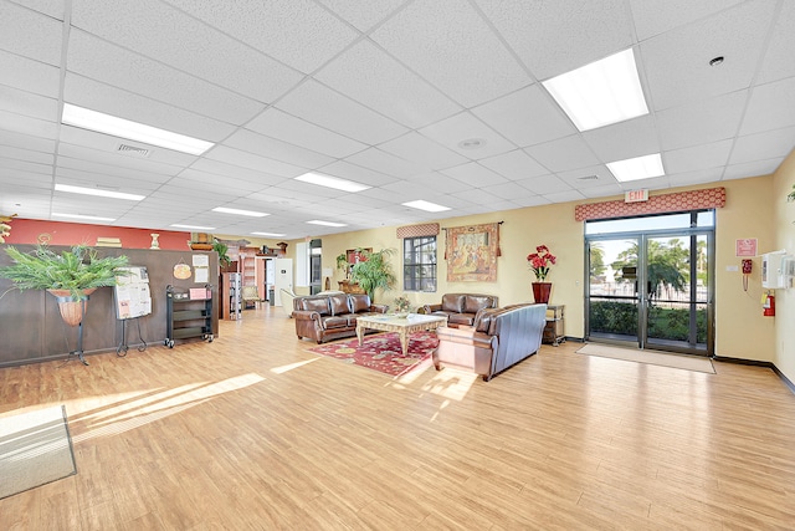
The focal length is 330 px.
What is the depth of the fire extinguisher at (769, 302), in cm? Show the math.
Endpoints: (768, 291), (768, 317)
Actual size ≈ 35.4 cm
Size in the image = 317 − 291 = 26 px
Depth = focal length × actual size ÷ size in the image = 330 × 35.4 ÷ 26 = 449.3 cm
